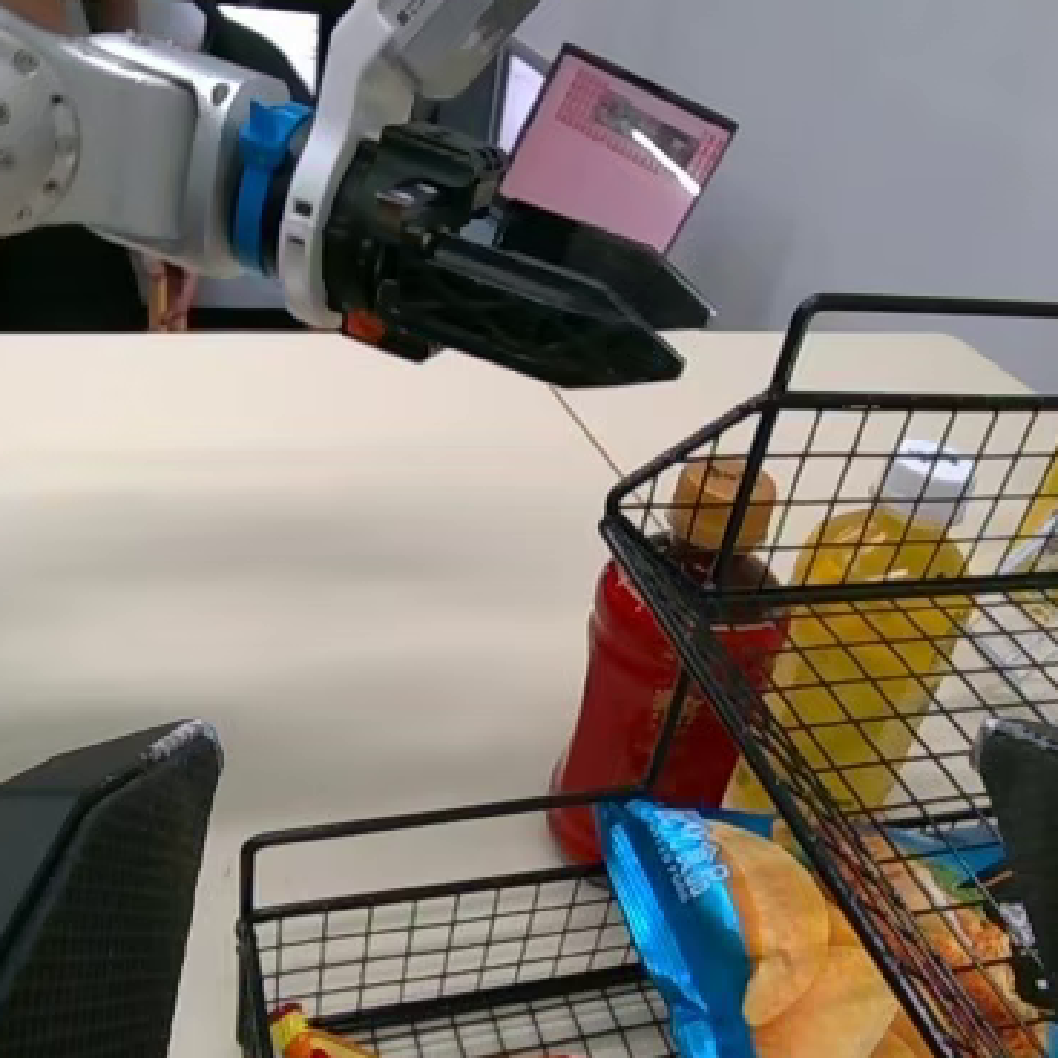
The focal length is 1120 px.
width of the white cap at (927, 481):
2.5 centimetres
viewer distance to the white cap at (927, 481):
34.6 centimetres
